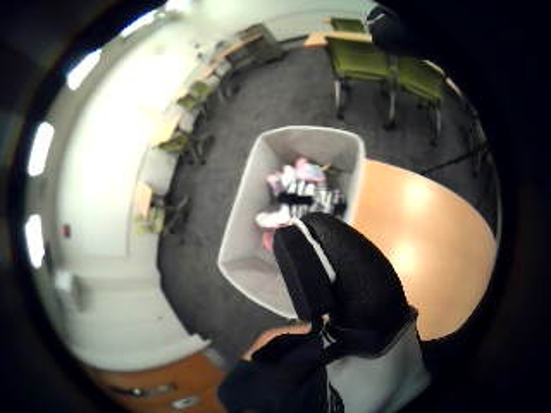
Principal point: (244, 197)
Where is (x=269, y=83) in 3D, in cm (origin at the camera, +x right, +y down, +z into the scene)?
(38.9, -181.6, 167.6)

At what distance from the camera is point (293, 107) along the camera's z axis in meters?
1.320

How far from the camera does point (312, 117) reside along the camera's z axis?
115.9cm

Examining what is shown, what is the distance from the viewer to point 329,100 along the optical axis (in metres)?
1.073

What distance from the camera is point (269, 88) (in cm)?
163.9

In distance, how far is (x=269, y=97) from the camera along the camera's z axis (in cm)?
158.8

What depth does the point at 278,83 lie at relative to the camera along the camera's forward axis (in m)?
1.572

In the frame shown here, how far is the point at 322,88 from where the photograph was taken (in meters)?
1.145

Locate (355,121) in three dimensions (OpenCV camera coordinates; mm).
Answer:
(1024, -710, 888)

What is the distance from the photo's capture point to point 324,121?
42.27 inches

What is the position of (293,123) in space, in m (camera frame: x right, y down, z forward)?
(0.527, -0.811, 1.279)

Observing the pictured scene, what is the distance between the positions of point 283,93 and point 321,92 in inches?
20.26

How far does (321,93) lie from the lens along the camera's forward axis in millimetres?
1147
